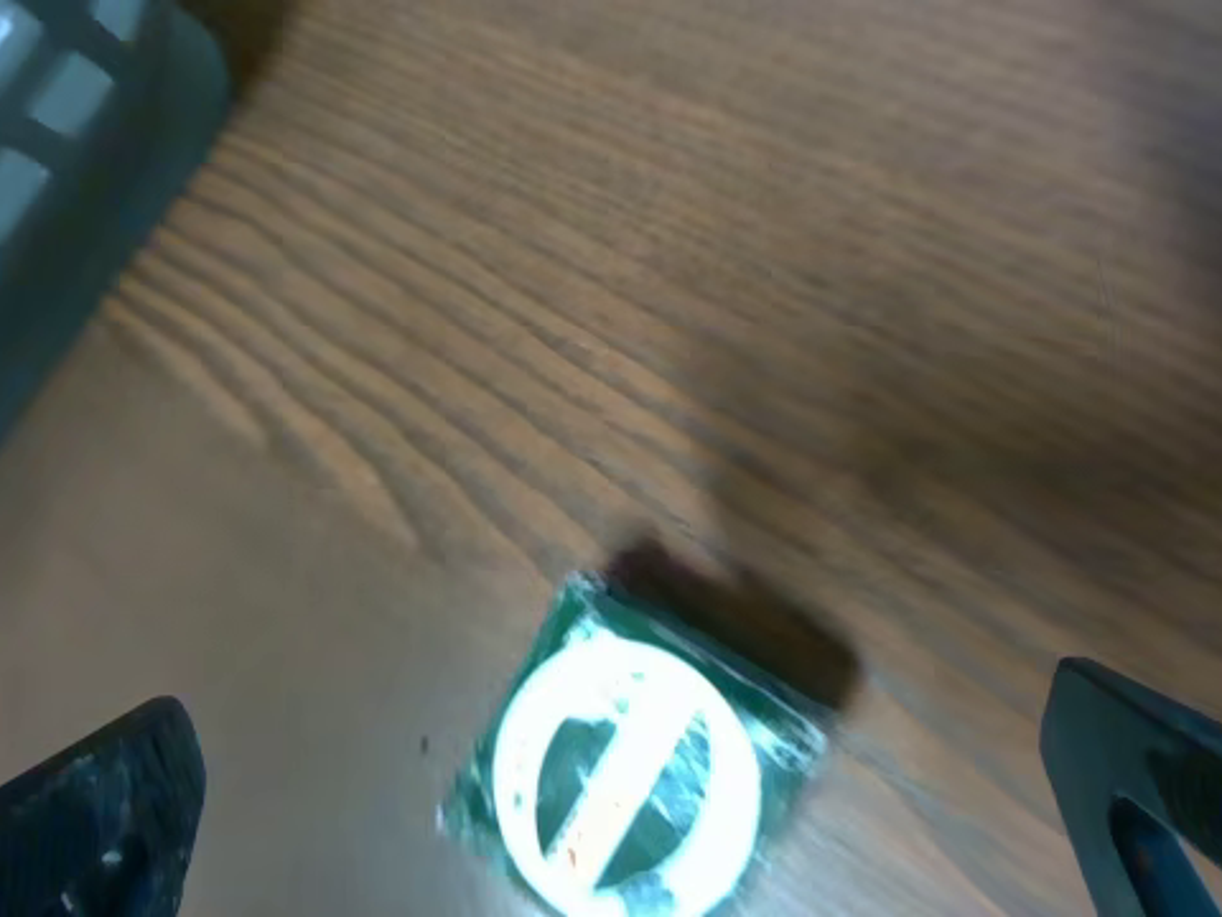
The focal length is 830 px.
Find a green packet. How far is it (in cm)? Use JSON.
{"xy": [640, 767], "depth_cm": 16.6}
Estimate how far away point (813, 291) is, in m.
0.199
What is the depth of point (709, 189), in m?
0.213
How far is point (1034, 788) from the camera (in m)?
0.164
